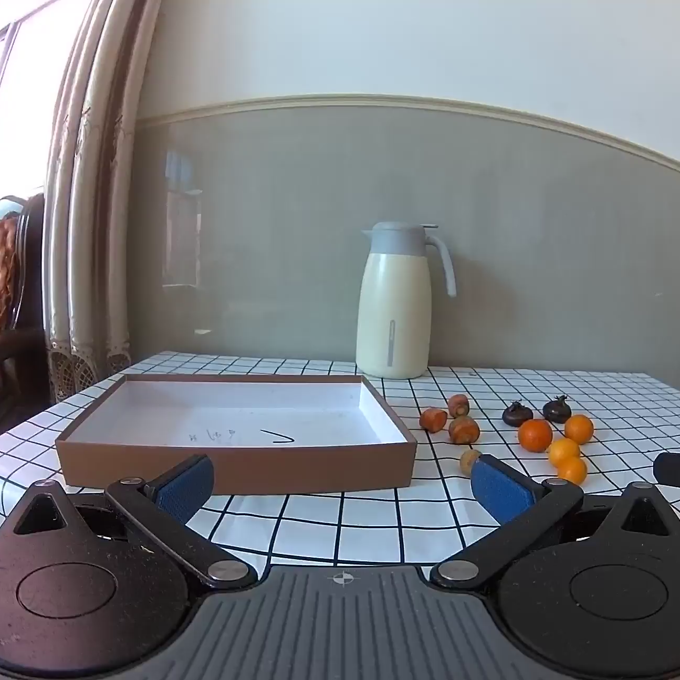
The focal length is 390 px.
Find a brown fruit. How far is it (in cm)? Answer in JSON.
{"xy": [432, 418], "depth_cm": 46.6}
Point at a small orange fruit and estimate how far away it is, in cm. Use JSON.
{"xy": [534, 435], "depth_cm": 40.5}
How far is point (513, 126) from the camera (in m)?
0.684
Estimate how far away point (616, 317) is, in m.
0.756
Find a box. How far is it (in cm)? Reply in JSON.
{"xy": [269, 432], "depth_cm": 44.6}
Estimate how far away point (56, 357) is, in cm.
68.9
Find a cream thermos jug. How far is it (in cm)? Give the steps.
Position in the image: (395, 304)
Edges: (403, 378), (411, 224)
Size in pixels = √((411 - 403)² + (378 - 224)²) = 154 px
True size ≈ 26.7 cm
Distance = focal length · true size / size in pixels = 390 · 26.7 / 154 = 67.6 cm
